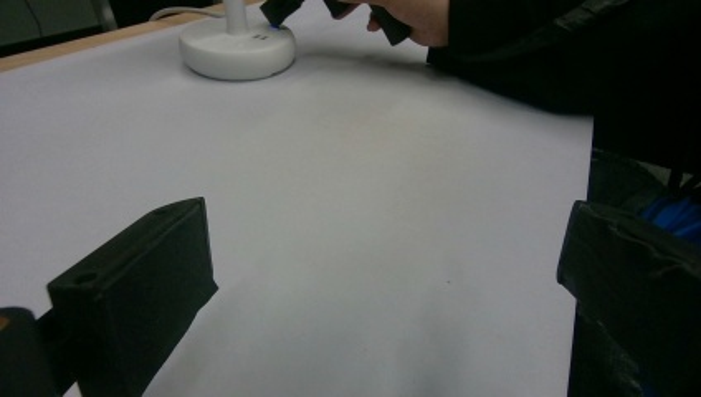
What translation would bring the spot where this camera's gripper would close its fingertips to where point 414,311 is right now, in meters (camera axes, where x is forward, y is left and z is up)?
(0.059, -0.021, -0.048)

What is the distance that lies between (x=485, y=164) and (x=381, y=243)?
121mm

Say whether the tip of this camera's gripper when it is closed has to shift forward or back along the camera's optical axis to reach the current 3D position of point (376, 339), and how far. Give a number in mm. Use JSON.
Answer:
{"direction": "forward", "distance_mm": 47}

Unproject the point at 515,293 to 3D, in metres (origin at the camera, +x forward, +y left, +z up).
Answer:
(0.183, -0.086, -0.049)

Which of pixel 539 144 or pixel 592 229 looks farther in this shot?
pixel 539 144

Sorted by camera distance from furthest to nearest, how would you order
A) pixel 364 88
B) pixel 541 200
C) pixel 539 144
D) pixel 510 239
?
pixel 364 88 → pixel 539 144 → pixel 541 200 → pixel 510 239

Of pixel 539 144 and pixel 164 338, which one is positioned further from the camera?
pixel 539 144

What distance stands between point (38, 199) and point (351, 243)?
0.19 m

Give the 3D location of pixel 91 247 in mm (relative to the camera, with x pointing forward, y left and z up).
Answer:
(186, 135, -26)

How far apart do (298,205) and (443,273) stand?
3.73 inches

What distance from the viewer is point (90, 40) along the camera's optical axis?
0.45 metres

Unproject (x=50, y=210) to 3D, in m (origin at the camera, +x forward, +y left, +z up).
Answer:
(0.205, 0.173, -0.008)

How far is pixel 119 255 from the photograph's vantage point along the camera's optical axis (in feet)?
0.22

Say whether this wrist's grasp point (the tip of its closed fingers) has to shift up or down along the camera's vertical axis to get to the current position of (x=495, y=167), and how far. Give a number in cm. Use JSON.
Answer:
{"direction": "up", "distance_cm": 2.9}

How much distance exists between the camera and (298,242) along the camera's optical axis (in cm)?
20.0

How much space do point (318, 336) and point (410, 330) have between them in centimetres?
4.2

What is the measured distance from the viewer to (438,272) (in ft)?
0.63

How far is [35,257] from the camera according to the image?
180 mm

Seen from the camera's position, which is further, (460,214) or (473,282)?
(460,214)

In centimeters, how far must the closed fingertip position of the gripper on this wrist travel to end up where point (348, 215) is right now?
10.7

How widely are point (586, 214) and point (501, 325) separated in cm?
11.0

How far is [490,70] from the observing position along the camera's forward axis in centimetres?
35.7

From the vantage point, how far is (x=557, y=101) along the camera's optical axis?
33.9 centimetres

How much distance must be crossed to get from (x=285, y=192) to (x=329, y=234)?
0.151ft

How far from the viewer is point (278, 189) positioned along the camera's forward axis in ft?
0.77

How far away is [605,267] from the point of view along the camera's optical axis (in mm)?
72

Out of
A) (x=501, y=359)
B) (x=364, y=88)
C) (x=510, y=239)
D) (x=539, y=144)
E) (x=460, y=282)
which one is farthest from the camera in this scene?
(x=364, y=88)
